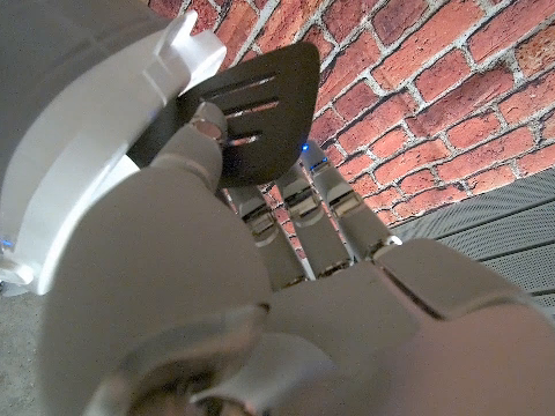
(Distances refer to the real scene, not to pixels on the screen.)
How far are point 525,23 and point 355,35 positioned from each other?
0.274 m

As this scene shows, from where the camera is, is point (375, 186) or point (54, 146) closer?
point (54, 146)

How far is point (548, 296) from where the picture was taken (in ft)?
3.749

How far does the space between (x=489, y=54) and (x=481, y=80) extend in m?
0.040

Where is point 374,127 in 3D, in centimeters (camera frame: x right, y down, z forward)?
(23.4, -17.8, 62.4)

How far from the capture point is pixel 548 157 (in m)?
0.543

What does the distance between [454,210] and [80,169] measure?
1.880 metres

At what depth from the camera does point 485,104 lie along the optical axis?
0.517 m

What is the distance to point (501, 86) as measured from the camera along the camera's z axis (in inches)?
19.27

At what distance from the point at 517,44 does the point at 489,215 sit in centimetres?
130.1

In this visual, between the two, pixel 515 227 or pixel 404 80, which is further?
pixel 515 227

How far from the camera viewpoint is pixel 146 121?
0.152 m

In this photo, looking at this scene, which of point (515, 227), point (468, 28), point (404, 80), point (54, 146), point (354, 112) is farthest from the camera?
point (515, 227)

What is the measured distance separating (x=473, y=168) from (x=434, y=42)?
11.57 inches

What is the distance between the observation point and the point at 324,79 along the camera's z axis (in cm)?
58.0

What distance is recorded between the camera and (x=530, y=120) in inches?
20.11

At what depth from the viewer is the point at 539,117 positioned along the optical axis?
502mm

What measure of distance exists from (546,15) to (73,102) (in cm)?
65.7

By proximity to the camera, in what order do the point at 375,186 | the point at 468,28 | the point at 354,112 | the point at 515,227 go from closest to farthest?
the point at 468,28 < the point at 354,112 < the point at 375,186 < the point at 515,227

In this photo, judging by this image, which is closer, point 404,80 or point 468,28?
point 468,28

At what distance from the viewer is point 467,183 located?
0.640 metres

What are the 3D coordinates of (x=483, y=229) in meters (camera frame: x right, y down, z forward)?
(1.165, 0.113, 1.434)

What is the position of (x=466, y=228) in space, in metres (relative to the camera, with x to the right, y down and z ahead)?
(1.112, 0.111, 1.495)
